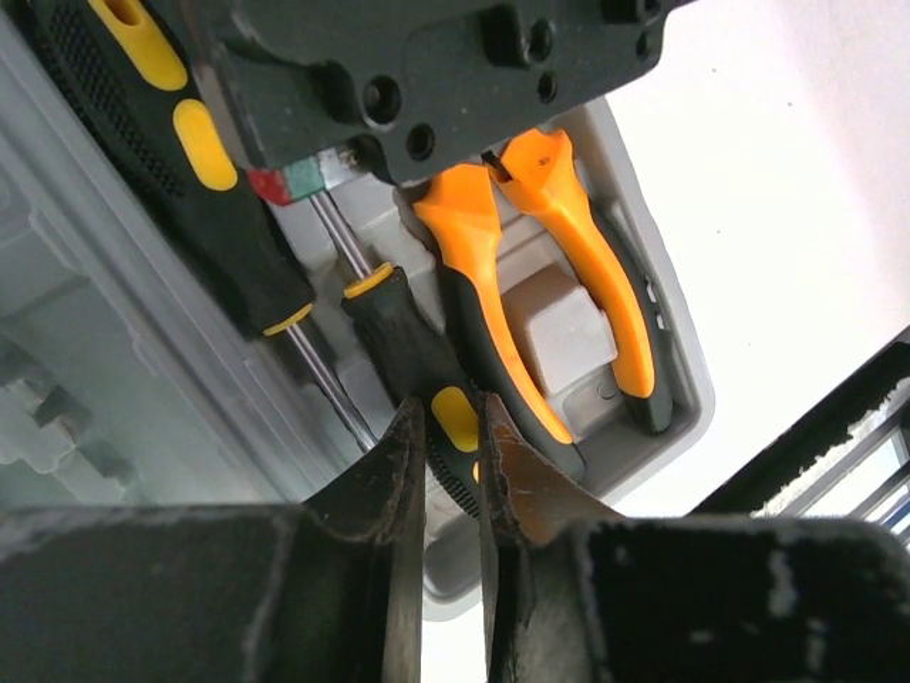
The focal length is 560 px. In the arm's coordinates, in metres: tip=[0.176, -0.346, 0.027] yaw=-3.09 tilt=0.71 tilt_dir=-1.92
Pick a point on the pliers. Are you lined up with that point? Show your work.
Pliers: pixel (603, 272)
Where the gripper would land if lowered straight down: (450, 411)
Error right in the image ~ 0.045 m
Error up in the image ~ 0.036 m
Image right, in the arm's axes = (cos(yaw), sin(yaw)) = (cos(-3.09), sin(-3.09)) = (-0.999, -0.052)
Image up, in the arm's axes = (-sin(yaw), cos(yaw)) = (0.052, -0.999)
Move = error right * image right + error up * image up = 0.045 * (-0.999, -0.052) + 0.036 * (0.052, -0.999) = (-0.043, -0.038) m
Target = tip + move = (0.176, -0.346) + (-0.043, -0.038) = (0.133, -0.384) m
Length of the move = sqrt((-0.043)**2 + (-0.038)**2) = 0.057 m
Lined up (within 0.02 m)? 0.057 >= 0.02, so no
